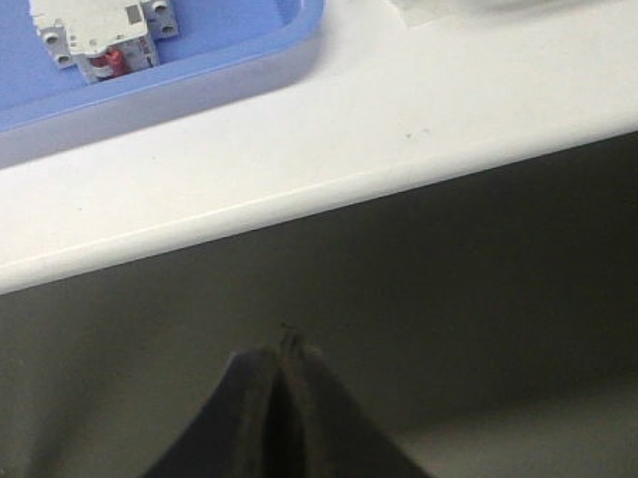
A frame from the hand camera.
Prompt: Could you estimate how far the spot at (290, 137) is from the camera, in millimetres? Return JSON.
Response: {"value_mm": 388}

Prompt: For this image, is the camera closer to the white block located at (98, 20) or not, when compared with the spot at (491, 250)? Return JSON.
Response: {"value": true}

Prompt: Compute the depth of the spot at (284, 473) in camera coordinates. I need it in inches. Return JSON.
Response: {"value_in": 4}

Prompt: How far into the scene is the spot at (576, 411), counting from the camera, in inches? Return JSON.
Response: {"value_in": 44}

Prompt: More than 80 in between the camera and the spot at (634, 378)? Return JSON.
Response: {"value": false}

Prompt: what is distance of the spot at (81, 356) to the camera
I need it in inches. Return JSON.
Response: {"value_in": 46}

